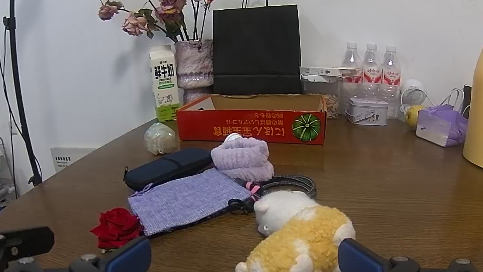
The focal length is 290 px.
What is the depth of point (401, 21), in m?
0.704
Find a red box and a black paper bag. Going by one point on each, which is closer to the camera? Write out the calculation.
Red box: pixel (274, 118), depth ≈ 58.1 cm
Black paper bag: pixel (256, 43), depth ≈ 74.8 cm
Depths: 58.1 < 74.8
Closer: red box
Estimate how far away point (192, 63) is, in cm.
79.9
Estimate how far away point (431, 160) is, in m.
0.490
